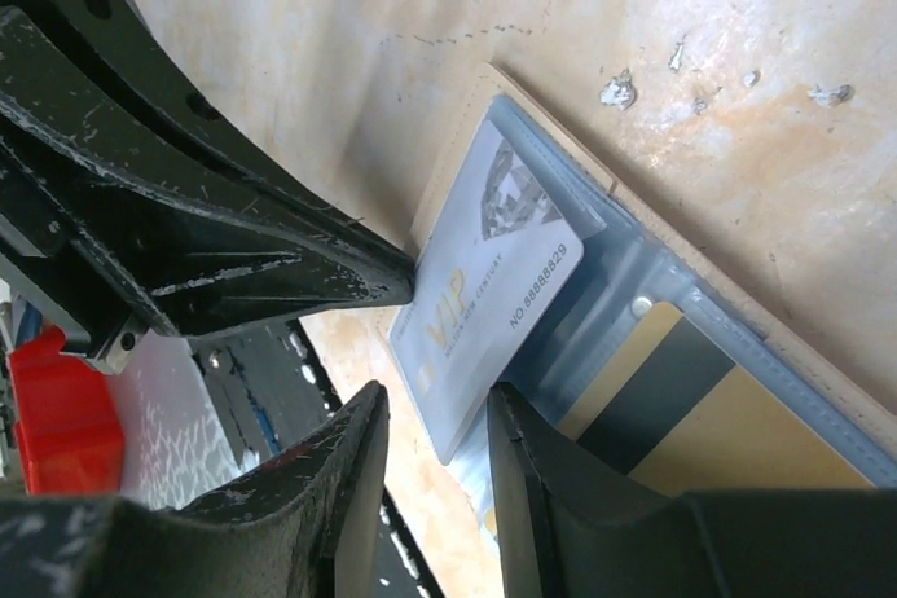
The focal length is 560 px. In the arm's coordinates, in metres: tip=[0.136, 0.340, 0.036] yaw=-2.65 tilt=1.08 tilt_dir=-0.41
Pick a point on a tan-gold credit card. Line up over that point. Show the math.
Tan-gold credit card: at (673, 417)
Going straight down, the gripper lands at: (468, 385)
Gap right in the picture ~ 0.057 m
Gap up in the picture ~ 0.003 m
Picture right, in the arm's axes = (cos(yaw), sin(yaw)) = (cos(-2.65), sin(-2.65)) = (-0.882, -0.472)
Picture up, in the arm's axes = (-sin(yaw), cos(yaw)) = (0.472, -0.882)
Move = gap right * picture right + gap up * picture up = 0.057 * (-0.882, -0.472) + 0.003 * (0.472, -0.882) = (-0.049, -0.030) m
Goal = tip + move = (0.136, 0.340) + (-0.049, -0.030) = (0.087, 0.310) m
Distance to move = sqrt((-0.049)**2 + (-0.030)**2) = 0.057 m
Lined up already (within 0.02 m)? 0.057 >= 0.02, so no
